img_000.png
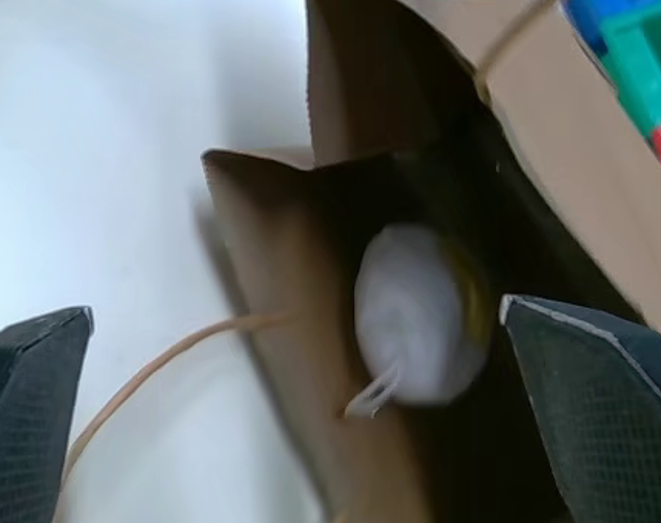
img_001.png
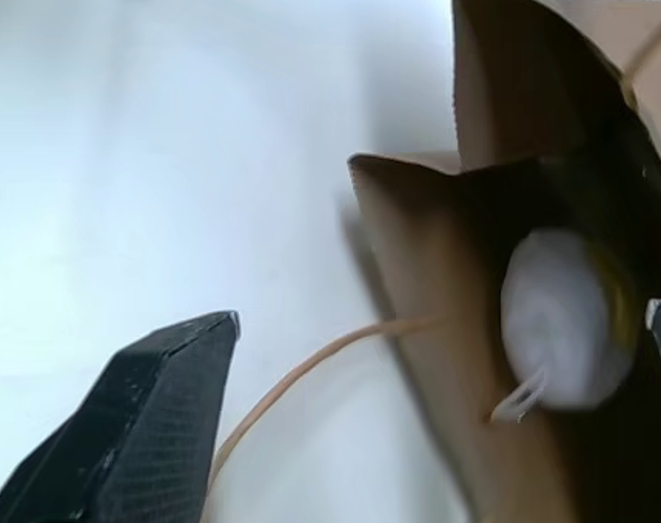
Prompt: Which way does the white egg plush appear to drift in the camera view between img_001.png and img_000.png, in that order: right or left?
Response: left

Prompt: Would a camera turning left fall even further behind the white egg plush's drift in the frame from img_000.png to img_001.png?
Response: yes

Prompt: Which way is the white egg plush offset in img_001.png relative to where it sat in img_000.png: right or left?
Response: right

